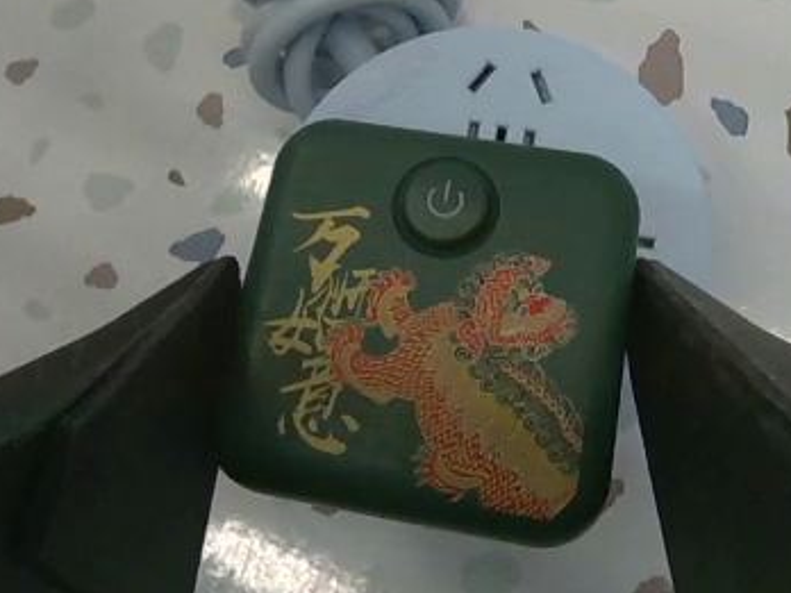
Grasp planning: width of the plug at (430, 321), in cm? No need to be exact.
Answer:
6
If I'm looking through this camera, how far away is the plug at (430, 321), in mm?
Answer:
129
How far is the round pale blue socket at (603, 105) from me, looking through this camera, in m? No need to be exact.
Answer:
0.20
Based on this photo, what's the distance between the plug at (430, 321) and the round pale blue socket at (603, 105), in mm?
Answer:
88
